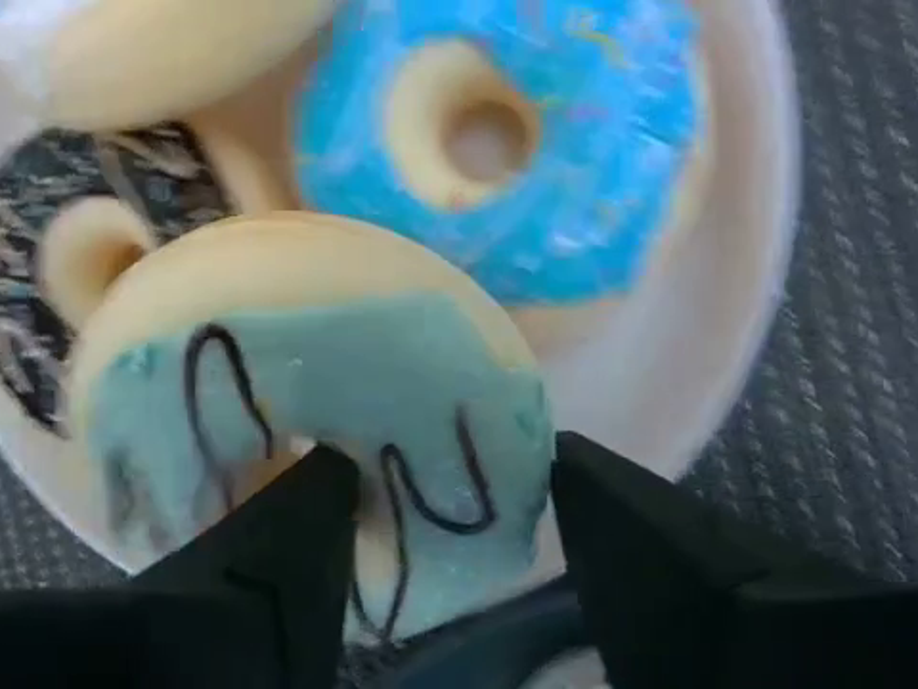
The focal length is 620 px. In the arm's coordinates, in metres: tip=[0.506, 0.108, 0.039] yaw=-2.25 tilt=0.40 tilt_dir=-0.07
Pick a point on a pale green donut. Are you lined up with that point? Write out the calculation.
Pale green donut: at (337, 374)
Where the gripper would land: (457, 455)
Offset right in the picture ≈ -0.015 m
Offset up in the picture ≈ 0.016 m
Picture right, in the arm's axes = (cos(yaw), sin(yaw)) = (cos(-2.25), sin(-2.25)) = (-0.628, -0.778)
Picture up, in the arm's axes = (-sin(yaw), cos(yaw)) = (0.778, -0.628)
Move = offset right × picture right + offset up × picture up = -0.015 × (-0.628, -0.778) + 0.016 × (0.778, -0.628) = (0.022, 0.002) m
Target = tip + move = (0.506, 0.108) + (0.022, 0.002) = (0.528, 0.110) m
Distance to move = √(0.022² + 0.002²) = 0.022 m
Lined up (within 0.02 m)? 0.022 ≥ 0.02, so no
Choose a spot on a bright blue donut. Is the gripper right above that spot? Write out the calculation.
Bright blue donut: at (500, 142)
Where the gripper would land: (457, 455)
Offset right in the picture ≈ 0.005 m
Offset up in the picture ≈ 0.057 m
Picture right, in the arm's axes = (cos(yaw), sin(yaw)) = (cos(-2.25), sin(-2.25)) = (-0.628, -0.778)
Picture up, in the arm's axes = (-sin(yaw), cos(yaw)) = (0.778, -0.628)
Move = offset right × picture right + offset up × picture up = 0.005 × (-0.628, -0.778) + 0.057 × (0.778, -0.628) = (0.041, -0.040) m
Target = tip + move = (0.506, 0.108) + (0.041, -0.040) = (0.547, 0.068) m
Distance to move = √(0.041² + (-0.040)²) = 0.057 m
Lined up (within 0.02 m)? 0.057 ≥ 0.02, so no
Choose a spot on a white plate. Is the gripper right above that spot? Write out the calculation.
White plate: at (741, 364)
Where the gripper would land: (457, 455)
Offset right in the picture ≈ 0.050 m
Offset up in the picture ≈ 0.016 m
Picture right, in the arm's axes = (cos(yaw), sin(yaw)) = (cos(-2.25), sin(-2.25)) = (-0.628, -0.778)
Picture up, in the arm's axes = (-sin(yaw), cos(yaw)) = (0.778, -0.628)
Move = offset right × picture right + offset up × picture up = 0.050 × (-0.628, -0.778) + 0.016 × (0.778, -0.628) = (-0.019, -0.049) m
Target = tip + move = (0.506, 0.108) + (-0.019, -0.049) = (0.487, 0.059) m
Distance to move = √((-0.019)² + (-0.049)²) = 0.053 m
Lined up (within 0.02 m)? 0.053 ≥ 0.02, so no
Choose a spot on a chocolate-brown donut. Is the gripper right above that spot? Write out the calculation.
Chocolate-brown donut: at (69, 288)
Where the gripper would land: (457, 455)
Offset right in the picture ≈ -0.085 m
Offset up in the picture ≈ 0.030 m
Picture right, in the arm's axes = (cos(yaw), sin(yaw)) = (cos(-2.25), sin(-2.25)) = (-0.628, -0.778)
Picture up, in the arm's axes = (-sin(yaw), cos(yaw)) = (0.778, -0.628)
Move = offset right × picture right + offset up × picture up = -0.085 × (-0.628, -0.778) + 0.030 × (0.778, -0.628) = (0.077, 0.047) m
Target = tip + move = (0.506, 0.108) + (0.077, 0.047) = (0.583, 0.155) m
Distance to move = √(0.077² + 0.047²) = 0.090 m
Lined up (within 0.02 m)? 0.090 ≥ 0.02, so no
